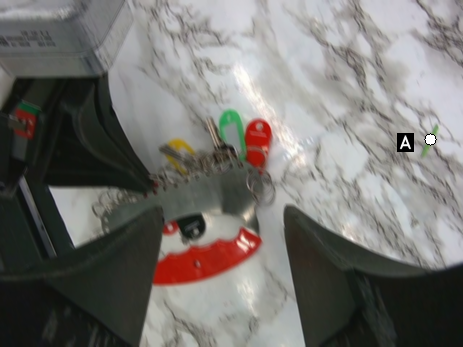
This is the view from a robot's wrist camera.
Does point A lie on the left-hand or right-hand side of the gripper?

It's right for point A.

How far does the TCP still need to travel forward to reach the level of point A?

Something like 8.0 cm.

